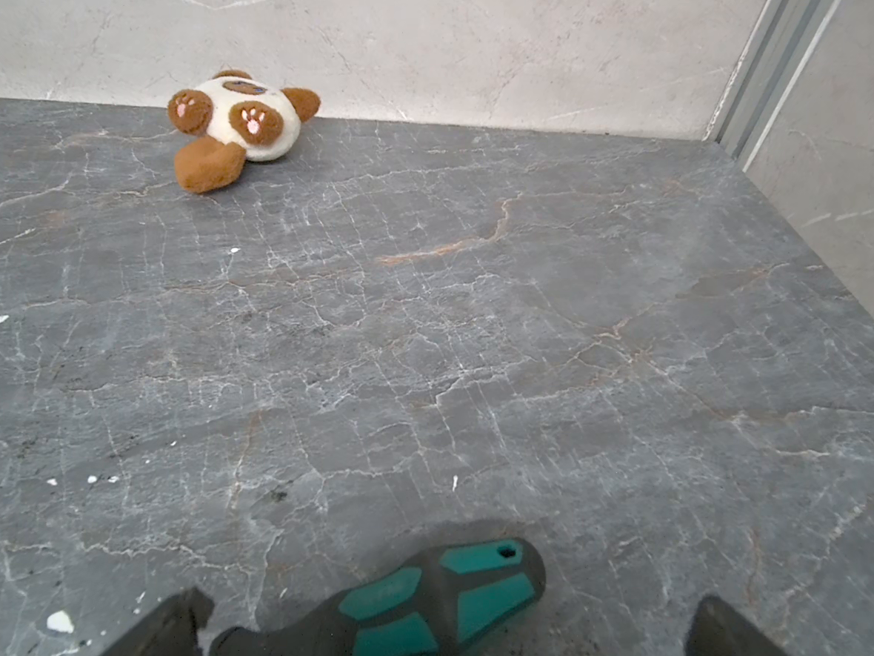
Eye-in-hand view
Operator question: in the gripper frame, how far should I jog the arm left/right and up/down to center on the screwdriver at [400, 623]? Left: 1.8 cm and down: 4.4 cm.
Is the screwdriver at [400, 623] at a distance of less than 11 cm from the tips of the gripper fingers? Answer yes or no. Yes.
